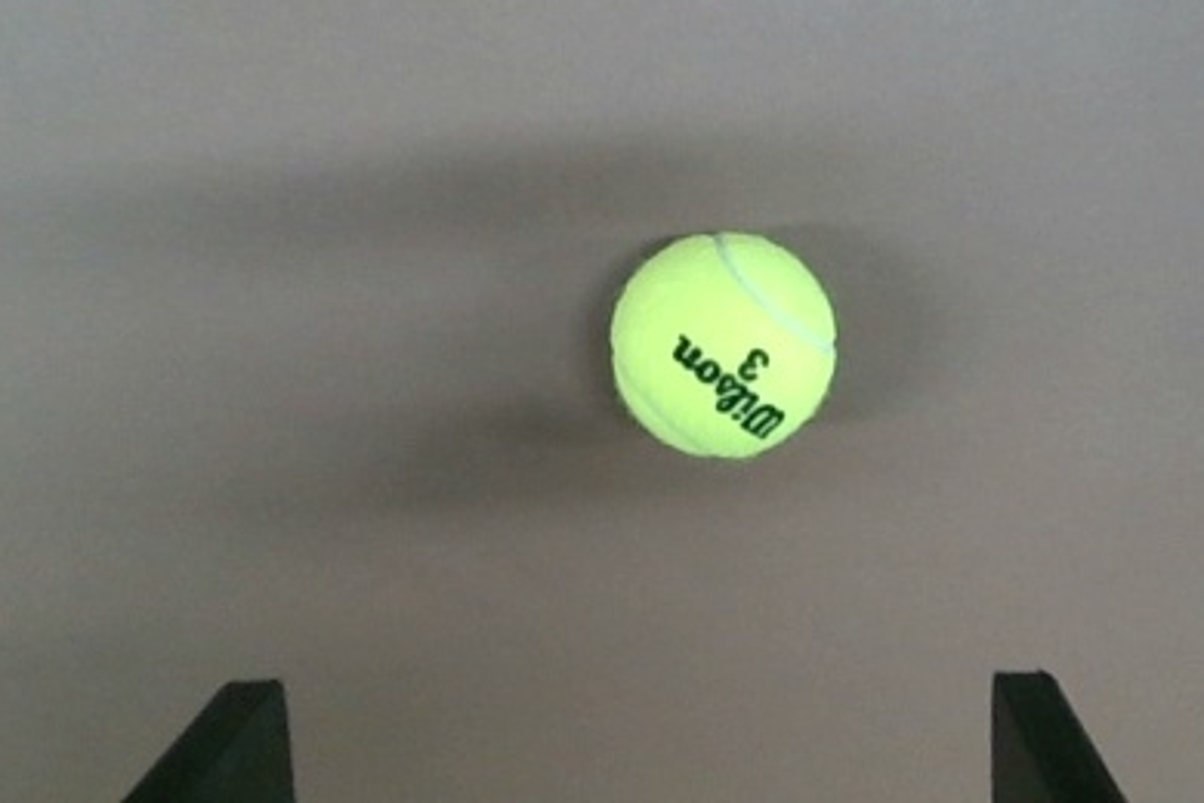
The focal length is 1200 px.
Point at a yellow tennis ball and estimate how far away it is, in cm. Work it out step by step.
Location: (723, 328)
Endpoints: (612, 347), (835, 347)
Apparent span = 835 - 612 = 223 px
Physical span ≈ 6.5 cm
Depth = focal length × physical span / apparent span = 1200 × 6.5 / 223 = 35.0 cm
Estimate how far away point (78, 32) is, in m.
0.379
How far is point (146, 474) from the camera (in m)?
0.411
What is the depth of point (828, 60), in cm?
37.7
